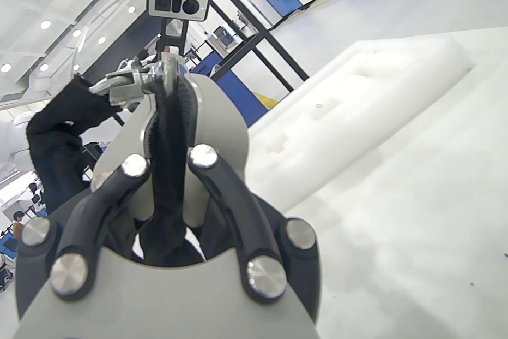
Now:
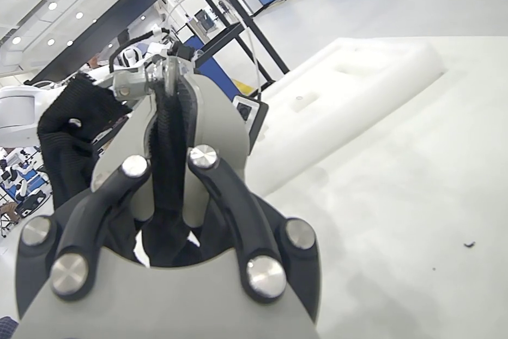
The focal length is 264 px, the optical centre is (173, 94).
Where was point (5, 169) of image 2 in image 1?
[35, 192]
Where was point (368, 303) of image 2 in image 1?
[400, 325]
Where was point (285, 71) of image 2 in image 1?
[305, 79]
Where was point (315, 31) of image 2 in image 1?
[337, 38]
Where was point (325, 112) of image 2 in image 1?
[345, 118]
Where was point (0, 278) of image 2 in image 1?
hidden
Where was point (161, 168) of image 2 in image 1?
moved
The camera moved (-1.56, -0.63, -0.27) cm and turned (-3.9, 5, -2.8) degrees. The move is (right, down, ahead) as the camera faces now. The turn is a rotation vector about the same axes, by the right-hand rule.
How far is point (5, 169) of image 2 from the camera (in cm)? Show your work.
Same point in image 1: (35, 192)
Lens distortion: small
Without the rotation = (35, 192) rotated by (3.9, -5, 2.8) degrees = (3, 169)
Parallax in x = 3 - 5 = -2 px, too small to triangulate
Depth: about 505.7 cm
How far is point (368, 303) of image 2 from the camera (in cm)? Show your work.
Same point in image 1: (400, 325)
Lens distortion: too large to triangulate
Depth: about 17.9 cm
